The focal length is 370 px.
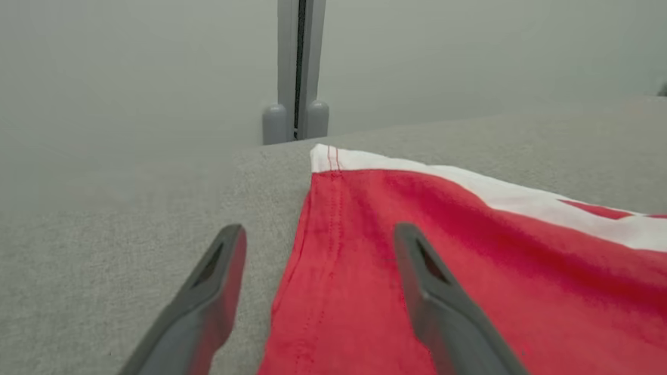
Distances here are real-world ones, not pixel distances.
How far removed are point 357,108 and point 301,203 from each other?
1.524 feet

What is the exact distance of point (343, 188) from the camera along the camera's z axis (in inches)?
8.01

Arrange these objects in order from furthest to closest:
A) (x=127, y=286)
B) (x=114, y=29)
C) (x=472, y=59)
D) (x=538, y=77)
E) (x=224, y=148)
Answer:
(x=538, y=77) > (x=472, y=59) > (x=224, y=148) > (x=114, y=29) > (x=127, y=286)

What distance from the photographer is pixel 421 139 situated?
315 millimetres

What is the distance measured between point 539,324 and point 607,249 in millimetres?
52

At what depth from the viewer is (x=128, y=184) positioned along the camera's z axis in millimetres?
240

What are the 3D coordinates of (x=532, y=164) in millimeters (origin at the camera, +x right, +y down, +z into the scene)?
(155, -18, 289)

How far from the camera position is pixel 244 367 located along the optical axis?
143 millimetres

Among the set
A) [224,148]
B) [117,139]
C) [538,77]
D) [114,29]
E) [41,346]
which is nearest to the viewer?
[41,346]

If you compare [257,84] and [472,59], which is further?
[472,59]

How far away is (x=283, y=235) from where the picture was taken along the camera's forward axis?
8.06 inches

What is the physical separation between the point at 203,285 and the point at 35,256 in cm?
16.1

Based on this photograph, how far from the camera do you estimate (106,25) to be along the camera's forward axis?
1.463 ft

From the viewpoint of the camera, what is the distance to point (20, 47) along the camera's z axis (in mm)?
424

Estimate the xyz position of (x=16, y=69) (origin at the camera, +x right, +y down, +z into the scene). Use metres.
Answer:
(-0.380, -0.143, 0.435)

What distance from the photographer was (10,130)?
0.473 m

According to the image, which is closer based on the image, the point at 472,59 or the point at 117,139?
the point at 117,139

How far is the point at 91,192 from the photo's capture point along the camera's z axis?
0.231m

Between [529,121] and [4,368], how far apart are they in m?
0.418

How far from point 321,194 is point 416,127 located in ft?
0.564

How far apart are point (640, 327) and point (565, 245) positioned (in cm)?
4.6

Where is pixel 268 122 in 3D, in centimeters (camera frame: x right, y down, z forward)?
(-10.5, -10.5, 61.0)
